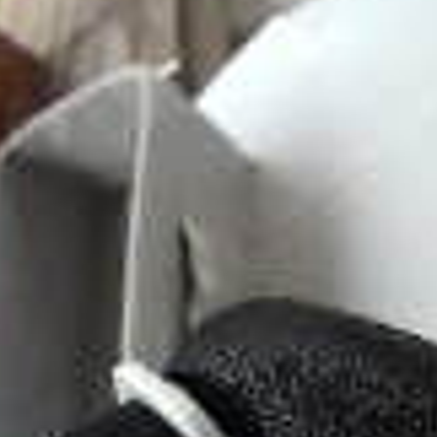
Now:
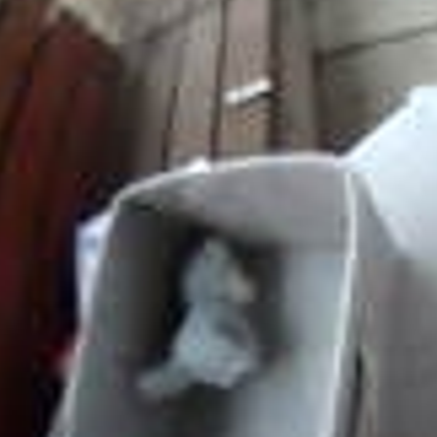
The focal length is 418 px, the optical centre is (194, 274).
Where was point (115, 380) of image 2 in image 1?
[15, 314]
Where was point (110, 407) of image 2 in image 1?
[12, 338]
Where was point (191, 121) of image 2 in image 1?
hidden
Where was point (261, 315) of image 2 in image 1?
hidden
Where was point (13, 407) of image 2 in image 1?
out of view
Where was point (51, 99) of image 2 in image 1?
out of view
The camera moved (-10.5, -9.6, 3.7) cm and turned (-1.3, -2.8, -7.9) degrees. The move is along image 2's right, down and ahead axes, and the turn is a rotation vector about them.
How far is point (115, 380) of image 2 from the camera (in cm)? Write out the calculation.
Match in image 1: (15, 314)
Lens distortion: too large to triangulate
Depth ≈ 41.6 cm
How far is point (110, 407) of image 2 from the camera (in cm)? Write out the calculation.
Match in image 1: (12, 338)
Lens distortion: too large to triangulate
Depth ≈ 41.0 cm
